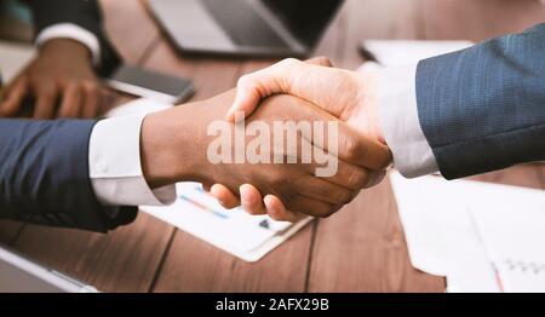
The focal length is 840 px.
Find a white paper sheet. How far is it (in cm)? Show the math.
Pixel: (224, 224)
Opposite edges: (141, 207), (285, 240)
Size in pixels = √((285 − 141)² + (240 − 207)²) = 148 px
Actual size ≈ 14.6 cm
Distance from the camera = focal length × actual size ÷ size in pixels = 840 × 14.6 ÷ 148 = 82.9 cm
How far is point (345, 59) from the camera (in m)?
1.129
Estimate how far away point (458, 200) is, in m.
0.874
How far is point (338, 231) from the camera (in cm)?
83.7
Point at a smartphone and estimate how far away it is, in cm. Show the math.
Pixel: (150, 85)
Opposite edges: (108, 76), (193, 92)
Size in pixels = √((193 − 108)² + (92 − 76)²) = 86 px
Actual size ≈ 10.6 cm
Distance from the camera = focal length × actual size ÷ size in pixels = 840 × 10.6 ÷ 86 = 103.5 cm
